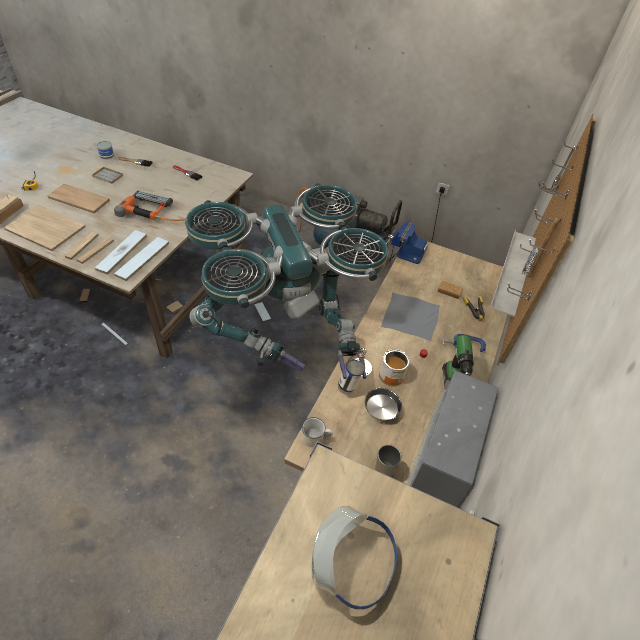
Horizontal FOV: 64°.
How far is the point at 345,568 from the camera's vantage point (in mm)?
974

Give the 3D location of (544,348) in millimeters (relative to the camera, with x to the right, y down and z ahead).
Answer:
(580, 74, 1313)

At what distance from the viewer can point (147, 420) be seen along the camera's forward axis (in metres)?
2.93

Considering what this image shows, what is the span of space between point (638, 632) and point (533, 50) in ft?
10.29

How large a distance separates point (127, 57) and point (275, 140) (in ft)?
4.53

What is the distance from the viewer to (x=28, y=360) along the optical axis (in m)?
3.14

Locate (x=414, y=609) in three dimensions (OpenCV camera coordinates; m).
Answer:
(0.174, 0.533, 0.936)

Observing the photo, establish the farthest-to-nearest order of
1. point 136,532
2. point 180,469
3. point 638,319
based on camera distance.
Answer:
point 180,469
point 136,532
point 638,319

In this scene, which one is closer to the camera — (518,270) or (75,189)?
(518,270)

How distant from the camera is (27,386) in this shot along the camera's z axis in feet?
9.91

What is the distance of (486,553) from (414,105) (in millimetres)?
3011

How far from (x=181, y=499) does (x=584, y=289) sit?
223.2 centimetres

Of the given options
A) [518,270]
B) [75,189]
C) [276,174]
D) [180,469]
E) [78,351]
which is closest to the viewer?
[518,270]

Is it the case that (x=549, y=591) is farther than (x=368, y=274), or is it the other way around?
(x=368, y=274)

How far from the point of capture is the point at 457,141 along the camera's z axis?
3385 millimetres

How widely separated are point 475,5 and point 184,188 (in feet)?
6.43

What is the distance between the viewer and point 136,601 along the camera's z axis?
231.5cm

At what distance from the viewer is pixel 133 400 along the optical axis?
9.870 feet

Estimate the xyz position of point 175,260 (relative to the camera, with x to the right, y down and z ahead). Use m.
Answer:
(-1.091, -0.449, 3.835)

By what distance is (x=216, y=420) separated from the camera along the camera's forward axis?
2.96m

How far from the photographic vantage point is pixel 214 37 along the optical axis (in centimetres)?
363.0

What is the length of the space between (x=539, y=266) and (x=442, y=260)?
0.89 m

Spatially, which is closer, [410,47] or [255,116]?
[410,47]
